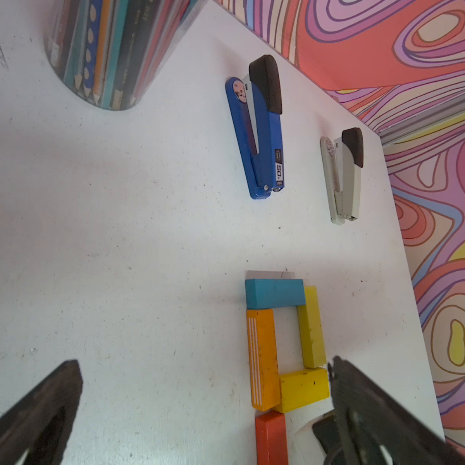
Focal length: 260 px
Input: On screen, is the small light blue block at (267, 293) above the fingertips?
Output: Yes.
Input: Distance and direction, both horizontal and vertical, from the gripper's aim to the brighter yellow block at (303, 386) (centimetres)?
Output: Right by 10.9 centimeters, down by 18.2 centimeters.
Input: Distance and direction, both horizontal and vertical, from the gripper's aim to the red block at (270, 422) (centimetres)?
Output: Right by 6.4 centimeters, down by 18.1 centimeters.
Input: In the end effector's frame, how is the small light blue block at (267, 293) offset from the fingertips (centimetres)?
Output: Right by 6.9 centimeters, down by 9.3 centimeters, forward by 15.5 centimeters.
